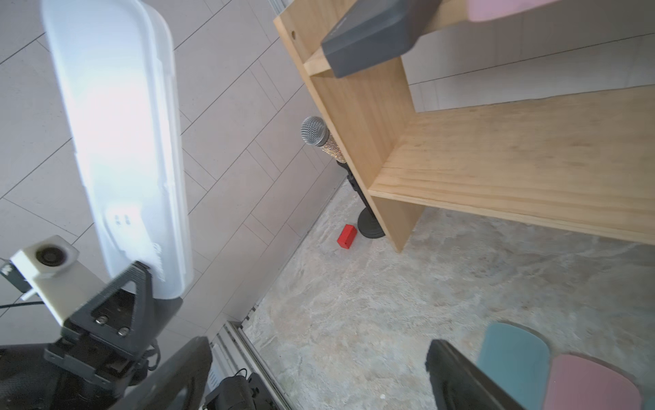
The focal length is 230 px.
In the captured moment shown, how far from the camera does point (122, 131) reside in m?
0.16

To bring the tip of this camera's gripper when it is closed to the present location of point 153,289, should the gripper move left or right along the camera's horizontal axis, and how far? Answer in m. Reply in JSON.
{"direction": "left", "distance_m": 0.156}

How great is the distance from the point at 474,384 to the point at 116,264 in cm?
27.1

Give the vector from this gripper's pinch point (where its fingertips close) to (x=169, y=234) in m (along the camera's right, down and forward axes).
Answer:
(-0.124, -0.036, 0.096)

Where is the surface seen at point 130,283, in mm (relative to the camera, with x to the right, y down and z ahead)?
(-174, 58, 213)

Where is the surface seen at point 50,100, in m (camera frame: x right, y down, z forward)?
(-0.500, -0.202, 0.429)

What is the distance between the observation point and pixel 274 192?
76.2cm

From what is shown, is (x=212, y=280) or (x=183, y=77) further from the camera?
(x=212, y=280)

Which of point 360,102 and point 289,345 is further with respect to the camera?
point 289,345

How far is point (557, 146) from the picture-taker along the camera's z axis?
0.28 meters

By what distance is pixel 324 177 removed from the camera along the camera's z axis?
0.88 meters

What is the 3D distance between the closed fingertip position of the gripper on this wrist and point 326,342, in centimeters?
48.8

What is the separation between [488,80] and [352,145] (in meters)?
0.34

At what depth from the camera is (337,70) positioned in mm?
185

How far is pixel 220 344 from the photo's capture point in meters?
0.70

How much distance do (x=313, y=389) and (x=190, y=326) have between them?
1.369ft

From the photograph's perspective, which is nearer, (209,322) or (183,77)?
(183,77)

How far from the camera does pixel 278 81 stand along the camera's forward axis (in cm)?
69.2

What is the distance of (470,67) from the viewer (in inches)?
18.46

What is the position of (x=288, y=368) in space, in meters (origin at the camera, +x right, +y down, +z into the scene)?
(-0.069, 0.337, 0.545)

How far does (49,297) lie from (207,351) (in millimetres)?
254

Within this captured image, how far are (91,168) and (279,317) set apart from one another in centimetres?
55.8

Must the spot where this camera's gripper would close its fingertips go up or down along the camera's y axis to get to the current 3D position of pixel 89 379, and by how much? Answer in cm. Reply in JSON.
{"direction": "down", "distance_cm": 8.7}

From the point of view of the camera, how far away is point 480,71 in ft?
1.52

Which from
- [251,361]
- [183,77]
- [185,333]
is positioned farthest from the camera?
[185,333]

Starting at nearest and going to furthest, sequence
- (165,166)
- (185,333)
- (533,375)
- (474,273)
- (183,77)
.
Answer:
(165,166)
(533,375)
(474,273)
(183,77)
(185,333)

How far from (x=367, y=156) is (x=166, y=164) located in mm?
308
